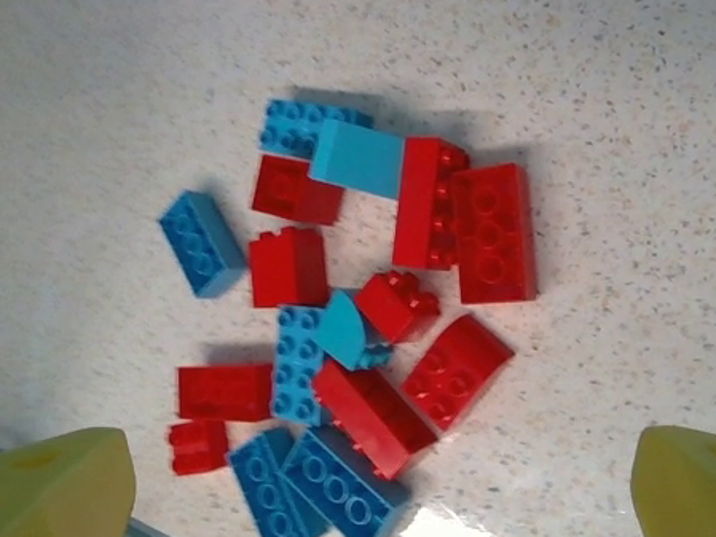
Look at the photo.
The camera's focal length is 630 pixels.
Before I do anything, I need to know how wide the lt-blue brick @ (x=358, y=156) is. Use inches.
Roughly 1.2 in.
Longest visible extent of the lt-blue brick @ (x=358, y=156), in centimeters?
Roughly 4.4 cm.
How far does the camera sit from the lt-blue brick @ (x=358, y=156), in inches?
Roughly 12.4 in.
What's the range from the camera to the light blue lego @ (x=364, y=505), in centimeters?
Roughly 31.7 cm.
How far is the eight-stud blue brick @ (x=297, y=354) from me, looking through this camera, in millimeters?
Roughly 343 mm.
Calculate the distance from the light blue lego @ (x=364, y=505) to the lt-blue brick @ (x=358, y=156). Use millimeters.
Roughly 178 mm.
